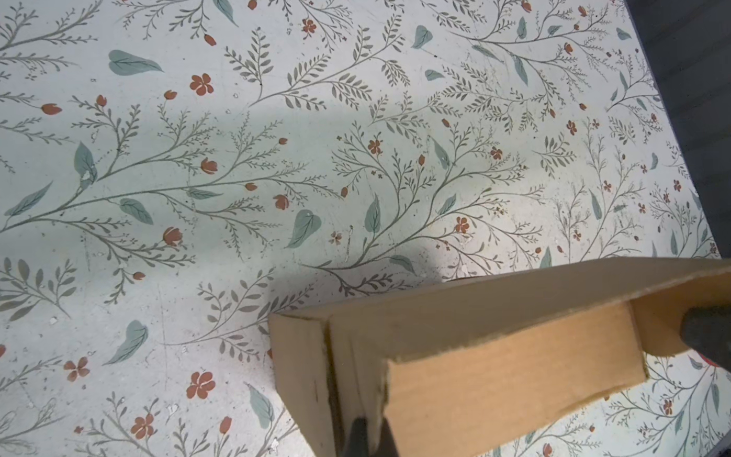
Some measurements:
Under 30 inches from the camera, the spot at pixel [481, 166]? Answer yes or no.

yes

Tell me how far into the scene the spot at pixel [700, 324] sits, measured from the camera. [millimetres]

about 136 millimetres

